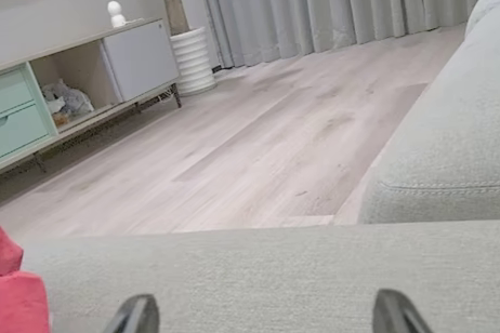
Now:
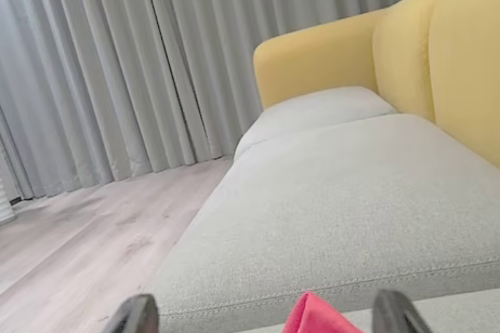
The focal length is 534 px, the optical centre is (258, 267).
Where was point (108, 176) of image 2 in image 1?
[309, 47]
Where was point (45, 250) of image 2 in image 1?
[244, 119]
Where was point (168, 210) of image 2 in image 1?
[373, 85]
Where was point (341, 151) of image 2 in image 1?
out of view
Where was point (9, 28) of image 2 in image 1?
out of view
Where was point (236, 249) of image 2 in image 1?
out of view
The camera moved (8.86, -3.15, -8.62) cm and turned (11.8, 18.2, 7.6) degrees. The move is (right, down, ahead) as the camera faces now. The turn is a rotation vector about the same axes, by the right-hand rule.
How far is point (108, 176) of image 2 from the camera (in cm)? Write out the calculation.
Same point in image 1: (309, 47)
Lens distortion: small
Without the rotation = (309, 47) rotated by (-11.8, -18.2, -7.6) degrees = (117, 170)
Disparity in x = 117 − 108 = 9 px, too small to triangulate
Depth ≈ 385.4 cm
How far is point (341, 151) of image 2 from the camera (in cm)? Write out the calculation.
Same point in image 1: out of view, so can't triangulate
Depth ≈ 108.4 cm
